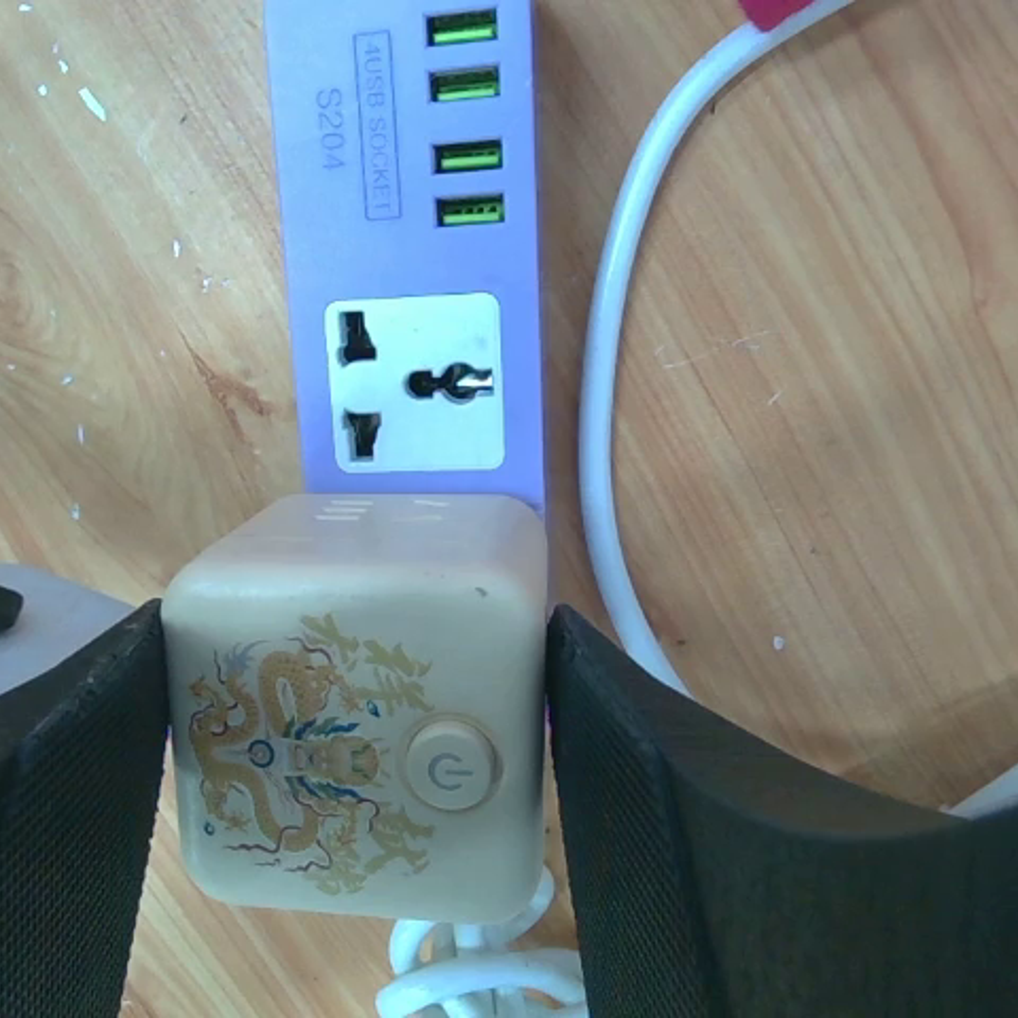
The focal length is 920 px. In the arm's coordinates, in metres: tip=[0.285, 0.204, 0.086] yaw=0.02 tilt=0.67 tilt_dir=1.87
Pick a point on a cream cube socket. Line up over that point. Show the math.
Cream cube socket: pixel (357, 637)
Spot straight below the gripper: (362, 624)
Offset right in the image: about 0.004 m
Offset up in the image: about 0.006 m
Image right, in the arm's axes = (cos(yaw), sin(yaw)) = (cos(0.02), sin(0.02)) = (1.000, 0.020)
Image up, in the arm's axes = (-sin(yaw), cos(yaw)) = (-0.020, 1.000)
Move = offset right * image right + offset up * image up = 0.004 * (1.000, 0.020) + 0.006 * (-0.020, 1.000) = (0.004, 0.006) m
New position = tip + move = (0.285, 0.204) + (0.004, 0.006) = (0.289, 0.210) m
Distance to move = sqrt(0.004^2 + 0.006^2) = 0.007 m
Lined up already (within 0.02 m)? 0.007 < 0.02, so yes
